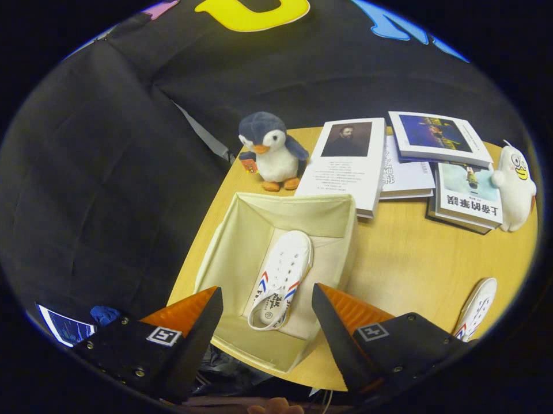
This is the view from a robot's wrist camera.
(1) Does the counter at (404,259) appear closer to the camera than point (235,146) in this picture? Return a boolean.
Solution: true
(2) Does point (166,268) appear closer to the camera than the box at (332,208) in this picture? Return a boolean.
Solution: false
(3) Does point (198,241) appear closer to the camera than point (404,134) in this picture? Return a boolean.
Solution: false
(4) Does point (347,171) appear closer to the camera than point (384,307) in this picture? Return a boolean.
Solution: false
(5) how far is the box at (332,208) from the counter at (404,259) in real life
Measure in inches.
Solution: approximately 7.9 in
